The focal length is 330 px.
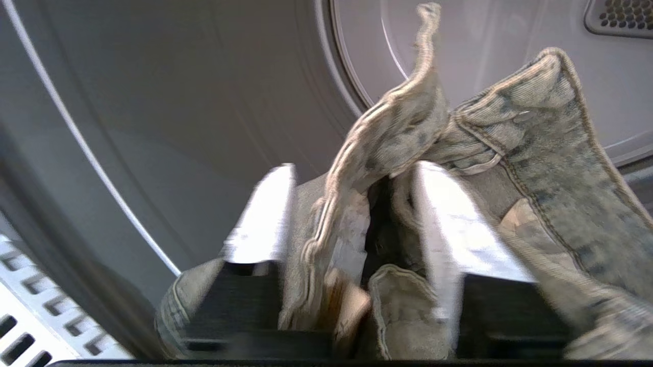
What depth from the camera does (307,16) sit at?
0.499 meters

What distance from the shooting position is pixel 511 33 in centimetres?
45.9

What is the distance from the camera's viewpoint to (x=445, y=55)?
499 mm

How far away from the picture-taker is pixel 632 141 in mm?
453

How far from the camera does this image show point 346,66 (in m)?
0.538

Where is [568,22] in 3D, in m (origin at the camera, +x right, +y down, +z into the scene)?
(0.316, -0.209, 0.426)

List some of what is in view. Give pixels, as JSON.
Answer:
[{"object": "dryer drum", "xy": [179, 102]}, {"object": "faded denim garment", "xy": [551, 153]}]

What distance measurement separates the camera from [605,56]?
42.3 cm

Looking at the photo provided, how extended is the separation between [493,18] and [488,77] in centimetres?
8.1

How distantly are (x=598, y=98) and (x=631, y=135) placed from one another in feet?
0.233

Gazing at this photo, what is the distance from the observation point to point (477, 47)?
18.97 inches

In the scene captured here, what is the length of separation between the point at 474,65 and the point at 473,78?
1.9 centimetres

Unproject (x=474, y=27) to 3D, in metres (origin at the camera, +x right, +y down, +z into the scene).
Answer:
(0.213, -0.225, 0.474)

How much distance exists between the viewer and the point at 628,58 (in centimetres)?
41.6

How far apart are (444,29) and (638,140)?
1.014 ft
